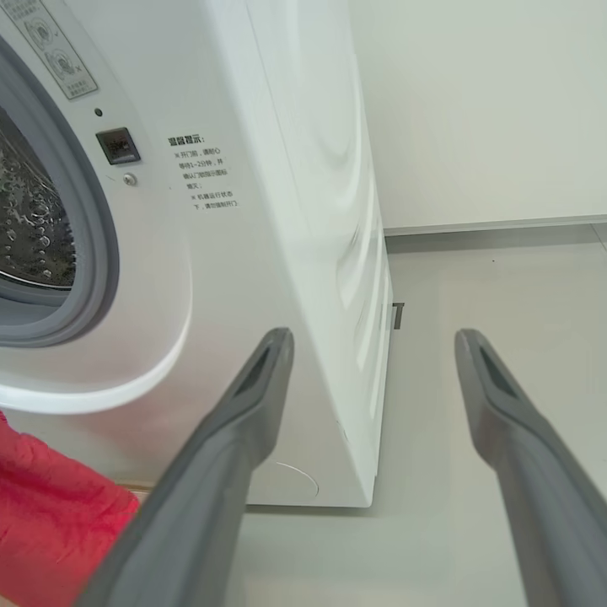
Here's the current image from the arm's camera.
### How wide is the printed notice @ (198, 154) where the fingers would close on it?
Around 3.0 cm.

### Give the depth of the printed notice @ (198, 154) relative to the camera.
Around 24.2 cm.

